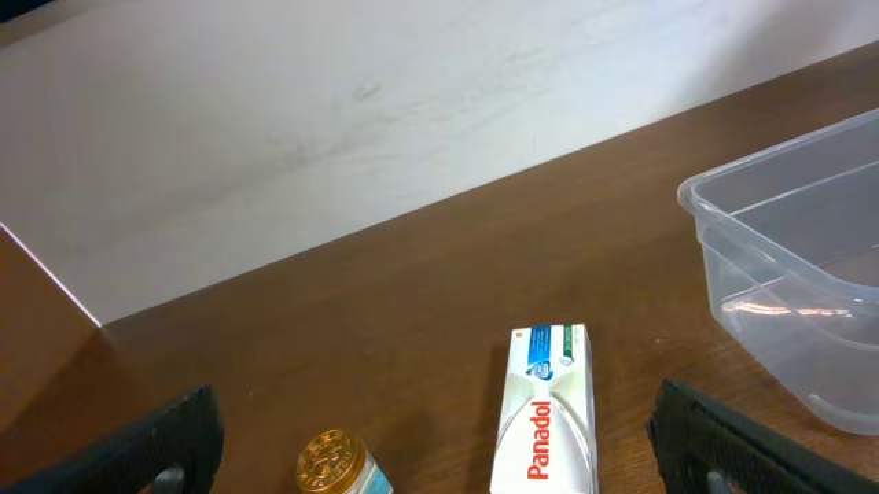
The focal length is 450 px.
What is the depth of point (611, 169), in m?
0.532
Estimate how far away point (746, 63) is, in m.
0.583
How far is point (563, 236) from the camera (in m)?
0.448
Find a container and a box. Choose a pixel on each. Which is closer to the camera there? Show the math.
Container: pixel (783, 206), depth ≈ 28.0 cm
Box: pixel (544, 452), depth ≈ 23.3 cm
Depths: 23.3 < 28.0
Answer: box
